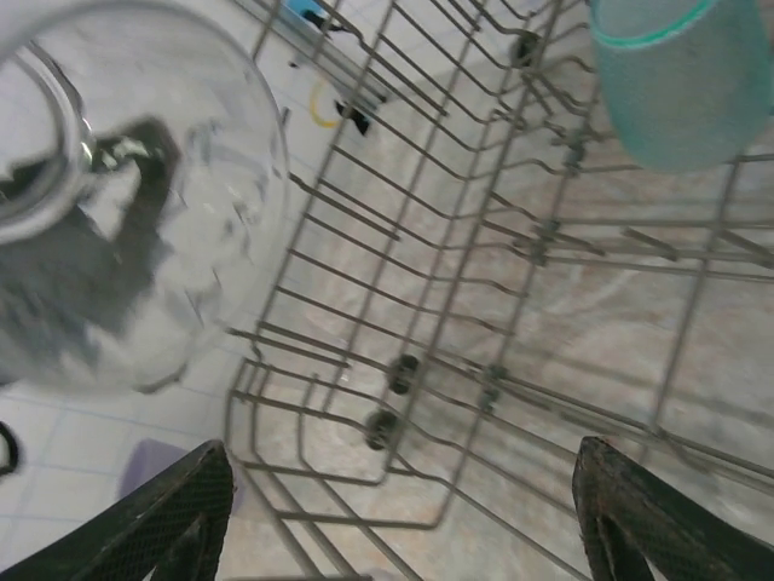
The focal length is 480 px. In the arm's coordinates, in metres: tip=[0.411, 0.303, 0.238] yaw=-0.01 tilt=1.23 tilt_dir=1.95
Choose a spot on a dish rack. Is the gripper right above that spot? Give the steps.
Dish rack: pixel (498, 295)
Going straight down, the gripper lands at: (755, 549)
Error right in the image ≈ -0.114 m
Error up in the image ≈ 0.197 m
Image right, in the arm's axes = (cos(yaw), sin(yaw)) = (cos(-0.01), sin(-0.01)) = (1.000, -0.010)
Image up, in the arm's axes = (-sin(yaw), cos(yaw)) = (0.010, 1.000)
Move = error right * image right + error up * image up = -0.114 * (1.000, -0.010) + 0.197 * (0.010, 1.000) = (-0.112, 0.198) m
Goal = tip + move = (0.411, 0.303) + (-0.112, 0.198) = (0.299, 0.501) m
Length of the move = sqrt((-0.112)^2 + 0.198^2) = 0.227 m
Lined up (within 0.02 m)? 0.227 >= 0.02, so no
